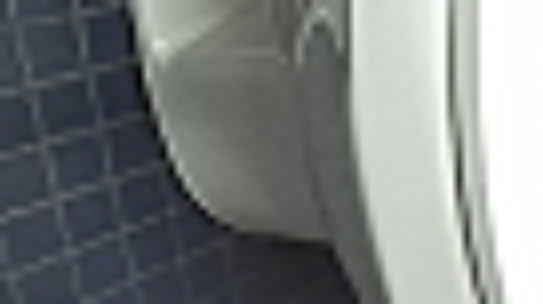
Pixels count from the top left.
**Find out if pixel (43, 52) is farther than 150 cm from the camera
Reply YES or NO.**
NO

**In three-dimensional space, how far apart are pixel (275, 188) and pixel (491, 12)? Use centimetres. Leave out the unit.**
32.8

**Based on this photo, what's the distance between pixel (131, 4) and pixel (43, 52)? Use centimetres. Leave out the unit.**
8.6

